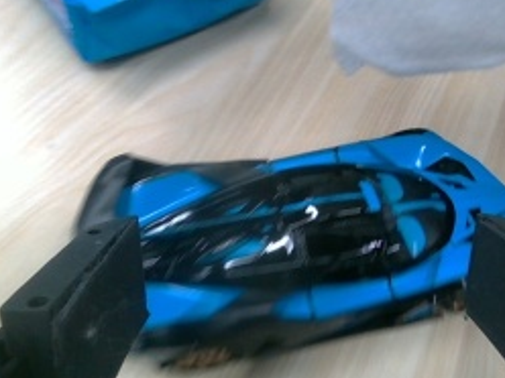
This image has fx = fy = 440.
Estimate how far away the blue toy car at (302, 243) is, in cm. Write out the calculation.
Real size ≈ 6.0 cm
Endpoints: (295, 157), (312, 341)
Size in the image = √((312 - 295)² + (341 - 157)²) = 185 px
Distance = focal length · real size / size in the image = 440 · 6.0 / 185 = 14.3 cm
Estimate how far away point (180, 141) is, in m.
0.198
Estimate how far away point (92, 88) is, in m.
0.218
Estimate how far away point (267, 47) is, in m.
0.239
